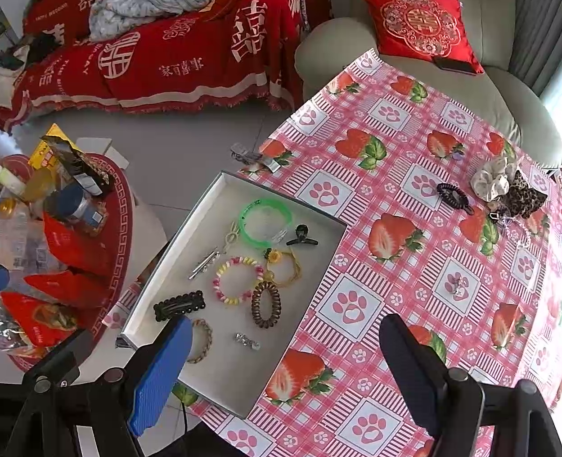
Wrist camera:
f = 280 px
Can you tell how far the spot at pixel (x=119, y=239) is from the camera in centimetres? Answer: 64.8
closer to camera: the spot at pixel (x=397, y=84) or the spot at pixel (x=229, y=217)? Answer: spot at pixel (x=229, y=217)
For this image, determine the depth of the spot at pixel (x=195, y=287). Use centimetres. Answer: 37.7
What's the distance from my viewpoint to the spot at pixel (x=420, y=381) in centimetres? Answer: 7.4
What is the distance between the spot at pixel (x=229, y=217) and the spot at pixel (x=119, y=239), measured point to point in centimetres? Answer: 42.0
